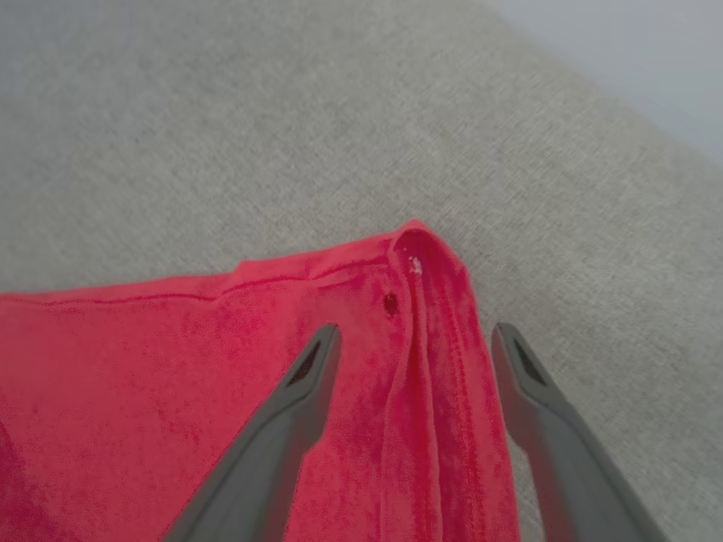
Input: Has the point at (208,217) got more than 0.1 m of space between it and the camera? Return JSON.
Output: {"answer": true}
Input: Who is nearer to the camera, the point at (42,41) or the point at (494,223)? Return JSON.
Output: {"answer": "point at (494,223)"}
Input: The point at (394,402) and the point at (35,234): which of them is farther from the lens? Return JSON.
Output: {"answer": "point at (35,234)"}
Input: What is the distance between the point at (208,217) and the point at (35,234), measured point to point (m)? Return JSON.
Output: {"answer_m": 0.081}
Input: Of the point at (447,80) and the point at (68,393), which is a longer way from the camera? Return JSON.
Output: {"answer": "point at (447,80)"}
Input: Determine the distance from the point at (42,41) to the point at (394,402). I need it in m. Return JSON.
Output: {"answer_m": 0.268}
